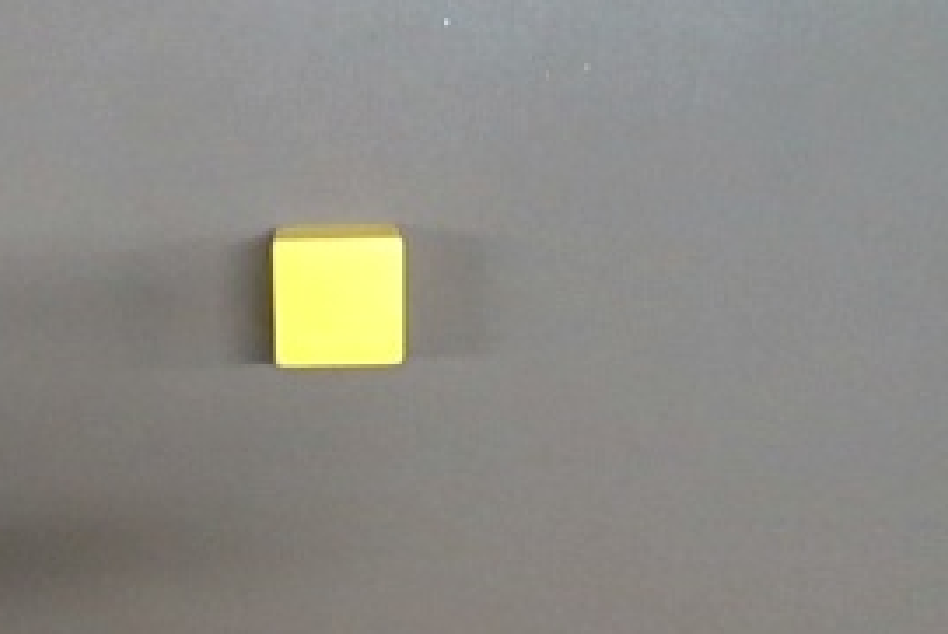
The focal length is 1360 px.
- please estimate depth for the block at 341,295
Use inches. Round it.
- 21 in
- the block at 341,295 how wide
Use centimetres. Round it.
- 5 cm
